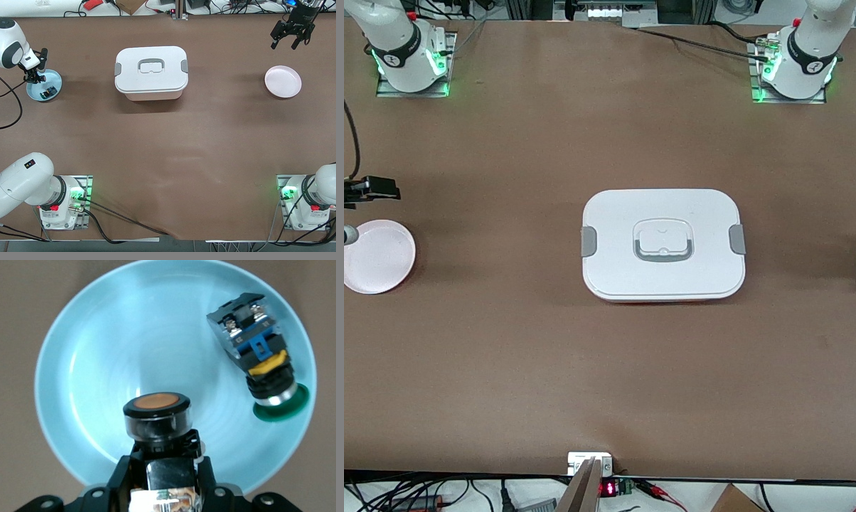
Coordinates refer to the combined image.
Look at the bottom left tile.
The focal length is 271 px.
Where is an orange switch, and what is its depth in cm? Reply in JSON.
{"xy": [158, 433], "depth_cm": 13.6}
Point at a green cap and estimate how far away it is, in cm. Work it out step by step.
Location: (284, 408)
Edge pixels: (258, 417), (308, 394)
Size in pixels = √((308 - 258)² + (417 - 394)²) = 55 px
Actual size ≈ 3.5 cm
Distance = focal length · actual size / size in pixels = 271 · 3.5 / 55 = 17.2 cm
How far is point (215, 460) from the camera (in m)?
0.218
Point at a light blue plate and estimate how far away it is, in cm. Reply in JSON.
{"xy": [97, 366], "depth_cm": 18.3}
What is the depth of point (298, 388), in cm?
17.4
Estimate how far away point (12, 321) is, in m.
0.172
